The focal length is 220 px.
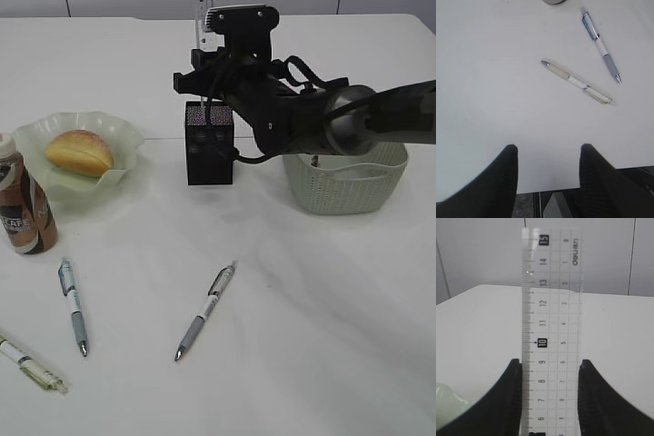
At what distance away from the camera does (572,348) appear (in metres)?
0.11

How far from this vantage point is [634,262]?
0.78 meters

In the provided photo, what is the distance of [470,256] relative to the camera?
997 millimetres

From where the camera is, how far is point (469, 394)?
391 millimetres

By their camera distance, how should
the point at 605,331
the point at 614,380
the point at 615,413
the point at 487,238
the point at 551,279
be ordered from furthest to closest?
the point at 487,238 → the point at 605,331 → the point at 614,380 → the point at 551,279 → the point at 615,413

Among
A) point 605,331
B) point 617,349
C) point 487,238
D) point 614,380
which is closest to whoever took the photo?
point 614,380

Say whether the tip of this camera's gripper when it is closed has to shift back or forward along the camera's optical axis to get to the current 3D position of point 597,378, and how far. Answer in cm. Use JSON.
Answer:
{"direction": "back", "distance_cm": 2.7}

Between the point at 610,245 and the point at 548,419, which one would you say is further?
the point at 610,245

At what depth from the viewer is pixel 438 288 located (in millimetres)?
1204

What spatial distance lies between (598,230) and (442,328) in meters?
0.60

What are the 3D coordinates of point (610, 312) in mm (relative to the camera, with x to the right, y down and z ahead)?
(189, -43, 637)

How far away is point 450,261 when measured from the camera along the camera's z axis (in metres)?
1.05

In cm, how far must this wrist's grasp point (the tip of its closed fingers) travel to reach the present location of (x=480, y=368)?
36.1

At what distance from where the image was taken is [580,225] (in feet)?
2.57

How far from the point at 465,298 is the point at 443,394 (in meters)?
0.59

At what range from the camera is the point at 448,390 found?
12.86 inches

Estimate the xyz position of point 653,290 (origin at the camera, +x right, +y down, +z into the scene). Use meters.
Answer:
(0.396, -0.134, 0.805)

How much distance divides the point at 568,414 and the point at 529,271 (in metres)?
0.07

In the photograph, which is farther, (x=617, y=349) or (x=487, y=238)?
(x=487, y=238)

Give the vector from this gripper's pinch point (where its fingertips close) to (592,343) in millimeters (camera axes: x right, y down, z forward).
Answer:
(105, 17, 377)

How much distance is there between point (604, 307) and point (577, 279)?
1.934 feet

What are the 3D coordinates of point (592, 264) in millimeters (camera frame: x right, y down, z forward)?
(182, -236, 835)

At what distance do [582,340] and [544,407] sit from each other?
0.41m

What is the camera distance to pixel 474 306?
2.528ft

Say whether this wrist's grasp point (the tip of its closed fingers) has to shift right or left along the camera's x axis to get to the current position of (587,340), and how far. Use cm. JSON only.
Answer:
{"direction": "right", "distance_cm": 9.5}

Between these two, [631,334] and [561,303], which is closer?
[561,303]

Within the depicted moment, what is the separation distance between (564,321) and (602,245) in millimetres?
768
